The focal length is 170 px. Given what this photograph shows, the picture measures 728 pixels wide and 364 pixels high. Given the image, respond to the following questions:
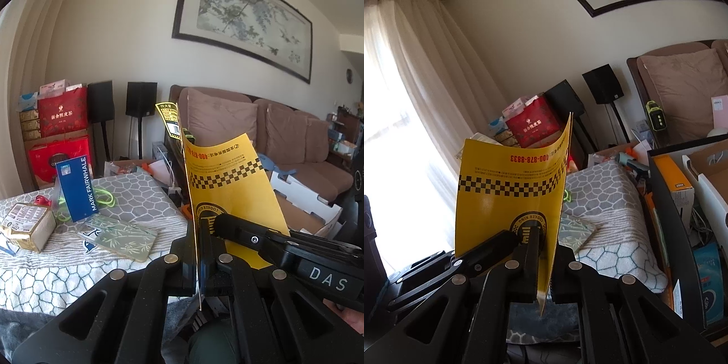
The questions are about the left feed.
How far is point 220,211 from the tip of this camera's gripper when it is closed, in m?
0.024

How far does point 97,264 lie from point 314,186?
1319 millimetres

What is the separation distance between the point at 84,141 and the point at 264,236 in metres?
0.802

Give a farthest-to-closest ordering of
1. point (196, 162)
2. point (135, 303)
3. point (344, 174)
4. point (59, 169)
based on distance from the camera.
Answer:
point (344, 174) → point (59, 169) → point (196, 162) → point (135, 303)

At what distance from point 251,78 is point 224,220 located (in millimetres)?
1583

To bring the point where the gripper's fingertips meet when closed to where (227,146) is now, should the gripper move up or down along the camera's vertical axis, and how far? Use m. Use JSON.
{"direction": "up", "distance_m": 0.068}

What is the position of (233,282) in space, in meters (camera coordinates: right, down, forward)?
(0.020, 0.041, 0.060)

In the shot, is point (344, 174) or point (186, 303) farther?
point (344, 174)

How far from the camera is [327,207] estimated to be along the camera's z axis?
31.0 cm

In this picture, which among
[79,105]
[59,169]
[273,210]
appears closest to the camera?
[273,210]

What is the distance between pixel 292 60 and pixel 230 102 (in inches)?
44.86

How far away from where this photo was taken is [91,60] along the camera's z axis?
33.27 inches

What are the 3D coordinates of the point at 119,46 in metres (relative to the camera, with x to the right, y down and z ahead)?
(-0.450, -0.918, 0.860)

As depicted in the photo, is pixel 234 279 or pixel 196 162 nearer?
pixel 234 279

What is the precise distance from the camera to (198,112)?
3.304 feet

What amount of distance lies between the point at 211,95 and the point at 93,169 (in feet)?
2.883

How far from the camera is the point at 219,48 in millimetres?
1056

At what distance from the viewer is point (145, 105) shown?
97.0 centimetres

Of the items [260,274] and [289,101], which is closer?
[260,274]

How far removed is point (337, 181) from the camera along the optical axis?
1.105 m

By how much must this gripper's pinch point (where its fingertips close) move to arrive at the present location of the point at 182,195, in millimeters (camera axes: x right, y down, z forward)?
(-8, 22, 586)

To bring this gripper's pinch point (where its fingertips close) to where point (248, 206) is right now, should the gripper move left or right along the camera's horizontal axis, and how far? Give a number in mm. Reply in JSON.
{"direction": "right", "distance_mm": 42}

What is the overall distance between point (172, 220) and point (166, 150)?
0.782 meters

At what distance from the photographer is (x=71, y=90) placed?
24.37 inches

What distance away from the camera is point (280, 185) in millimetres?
456

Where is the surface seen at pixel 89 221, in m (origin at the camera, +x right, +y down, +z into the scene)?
(-0.200, 0.084, 0.327)

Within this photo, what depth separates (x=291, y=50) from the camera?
45.98 inches
